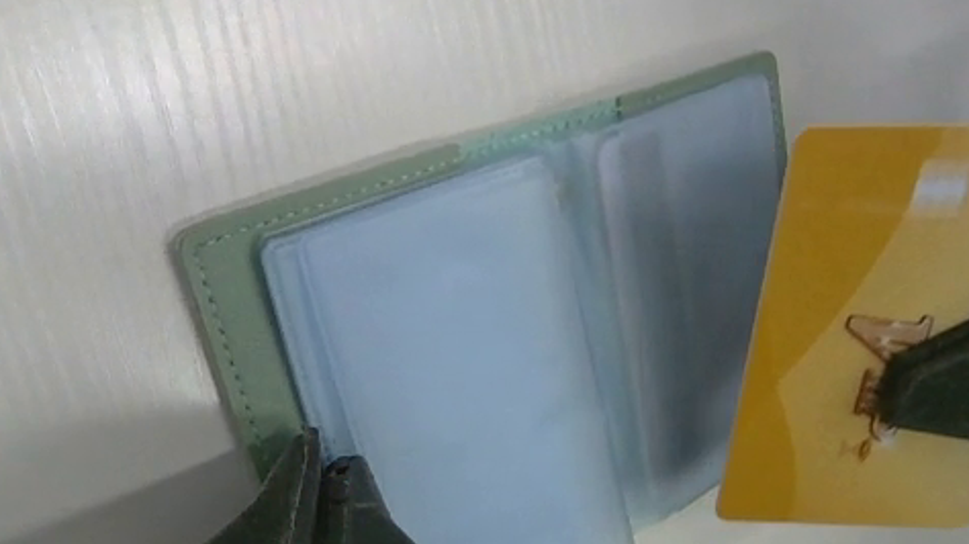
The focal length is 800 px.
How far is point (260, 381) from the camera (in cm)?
14.4
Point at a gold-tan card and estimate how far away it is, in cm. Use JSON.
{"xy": [894, 246], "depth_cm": 14.6}
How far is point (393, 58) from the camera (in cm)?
15.1
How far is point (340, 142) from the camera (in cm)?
14.7
